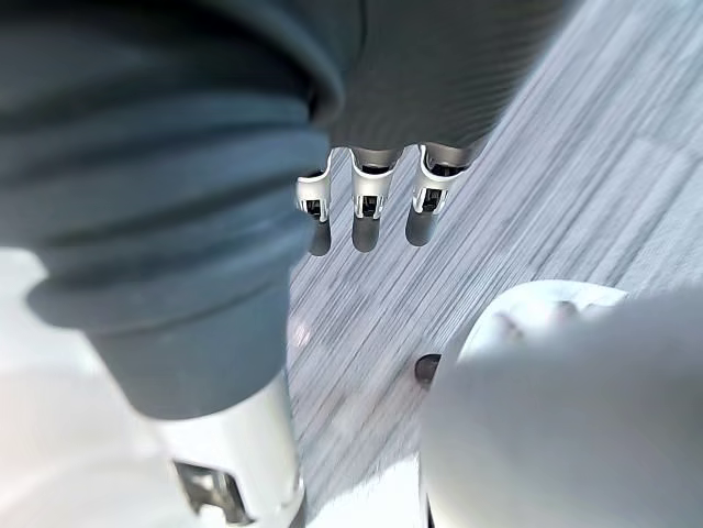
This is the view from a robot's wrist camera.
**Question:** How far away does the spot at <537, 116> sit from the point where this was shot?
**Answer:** 62.2 cm

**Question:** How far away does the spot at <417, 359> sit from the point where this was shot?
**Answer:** 58.5 cm

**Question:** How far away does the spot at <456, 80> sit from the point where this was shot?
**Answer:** 6.8 cm

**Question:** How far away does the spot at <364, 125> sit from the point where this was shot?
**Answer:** 7.9 cm

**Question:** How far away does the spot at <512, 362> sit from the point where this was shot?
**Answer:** 16.0 cm

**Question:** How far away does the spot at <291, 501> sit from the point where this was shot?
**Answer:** 7.8 cm

